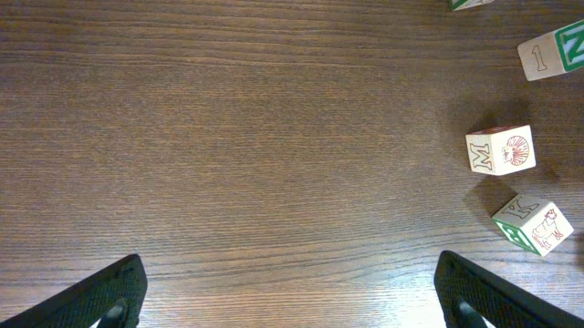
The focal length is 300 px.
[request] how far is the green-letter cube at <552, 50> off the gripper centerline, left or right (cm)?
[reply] right 18 centimetres
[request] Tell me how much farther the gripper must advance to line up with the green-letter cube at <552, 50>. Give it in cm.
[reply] approx. 15 centimetres
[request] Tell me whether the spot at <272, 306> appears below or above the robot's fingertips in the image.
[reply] below
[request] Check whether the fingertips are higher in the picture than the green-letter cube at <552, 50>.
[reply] no
